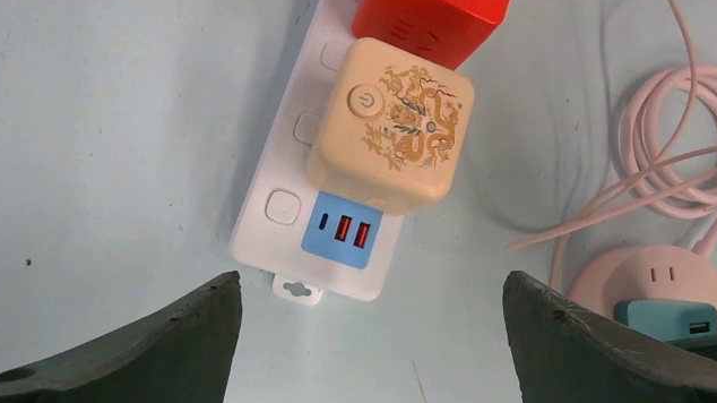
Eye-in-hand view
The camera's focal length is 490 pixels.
Operator: To avoid crossing, the arm entering from the image's right edge should take which object, the red cube at (434, 2) or the white power strip?
Robot: the red cube
Operator: If the photo were rotated 180 degrees, which side of the white power strip would the red cube at (434, 2) be on, left or right?
Robot: left
Operator: Turn the picture a quarter turn counterclockwise: would the beige cube at (385, 155) be below or above the teal plug?
Robot: below
Operator: If the image is read out row by row starting from the top, is the teal plug reached after the red cube at (434, 2)?
Robot: yes
Operator: Does a tool sliding straight from the beige cube at (385, 155) to the teal plug move toward the image's right edge?
Robot: yes
Operator: Sorting the white power strip and the teal plug by pixel row counted from the top, smallest first, which ends up first in the list: the teal plug or the white power strip?
Robot: the white power strip
